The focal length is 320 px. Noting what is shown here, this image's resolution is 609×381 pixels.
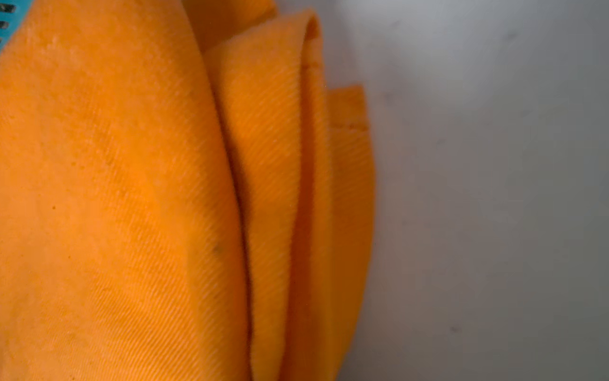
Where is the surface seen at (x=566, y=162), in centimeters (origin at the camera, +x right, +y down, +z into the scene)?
(4.9, -0.4, 6.9)

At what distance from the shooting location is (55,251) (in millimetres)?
114

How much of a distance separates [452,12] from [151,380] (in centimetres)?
12.3

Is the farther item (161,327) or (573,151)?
(161,327)

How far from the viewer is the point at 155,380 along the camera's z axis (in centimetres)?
9.2

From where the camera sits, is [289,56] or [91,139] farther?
[91,139]

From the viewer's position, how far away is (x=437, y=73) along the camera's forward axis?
7.7cm

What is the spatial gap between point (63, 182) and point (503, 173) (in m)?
0.13

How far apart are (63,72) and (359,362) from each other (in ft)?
0.39

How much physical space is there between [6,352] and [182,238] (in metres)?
0.16

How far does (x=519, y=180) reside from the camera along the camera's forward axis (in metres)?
0.07

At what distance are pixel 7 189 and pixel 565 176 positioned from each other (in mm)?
188

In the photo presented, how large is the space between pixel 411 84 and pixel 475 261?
40 mm

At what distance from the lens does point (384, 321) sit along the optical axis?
3.36 inches

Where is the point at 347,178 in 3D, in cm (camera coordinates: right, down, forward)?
(1.0, -0.2, 8.2)

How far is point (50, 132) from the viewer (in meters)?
0.10

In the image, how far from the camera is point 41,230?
0.12 metres

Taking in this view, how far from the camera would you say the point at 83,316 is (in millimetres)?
109

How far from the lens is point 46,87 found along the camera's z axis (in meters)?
0.10

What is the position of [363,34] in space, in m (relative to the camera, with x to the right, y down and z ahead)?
(0.013, -0.034, 0.083)
